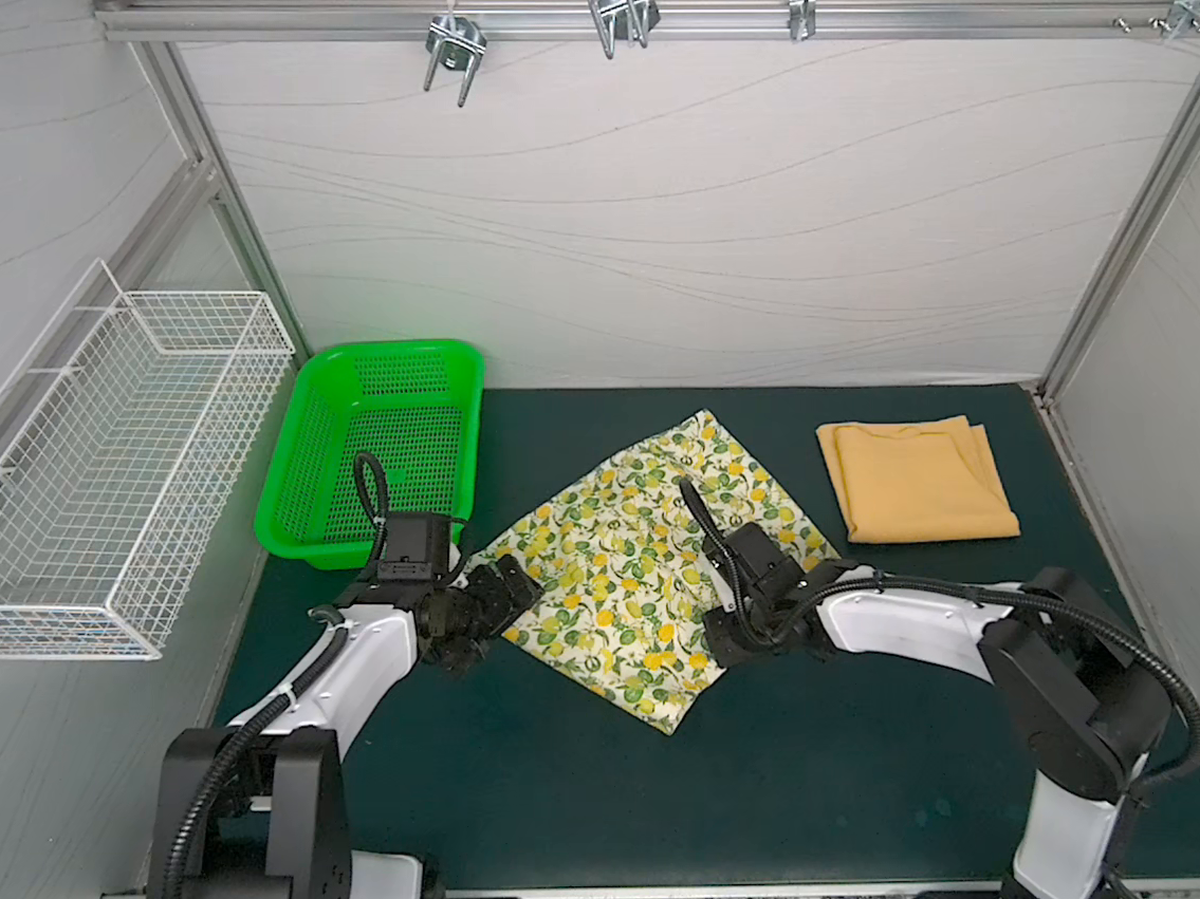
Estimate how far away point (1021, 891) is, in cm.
66.0
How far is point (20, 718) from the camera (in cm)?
67.9
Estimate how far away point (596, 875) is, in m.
0.795
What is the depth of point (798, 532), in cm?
106.3
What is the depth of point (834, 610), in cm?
66.5
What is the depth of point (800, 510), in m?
1.080
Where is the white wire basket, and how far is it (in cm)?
(66, 519), 69.0 cm
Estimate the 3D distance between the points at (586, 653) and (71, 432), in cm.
55.9
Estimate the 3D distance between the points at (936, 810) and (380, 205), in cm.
99.4
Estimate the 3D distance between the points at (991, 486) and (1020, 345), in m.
0.261
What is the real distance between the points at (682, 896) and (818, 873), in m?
0.142
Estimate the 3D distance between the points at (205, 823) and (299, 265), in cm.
84.5
